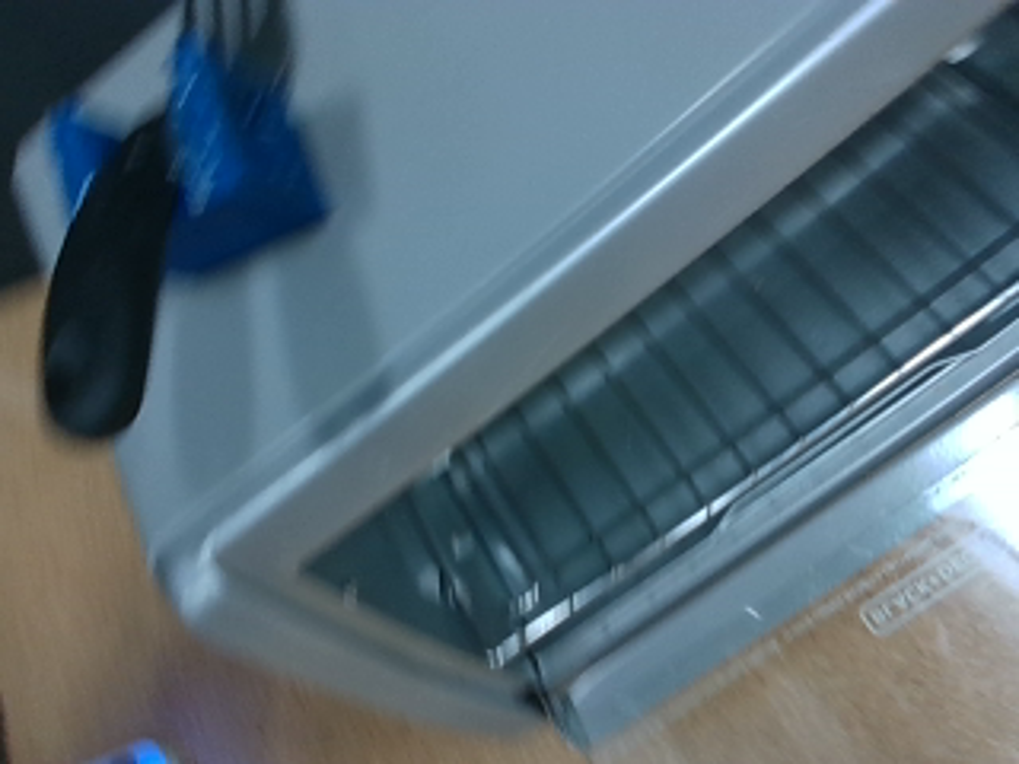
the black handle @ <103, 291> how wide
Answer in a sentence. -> My estimate is 0.020 meters.
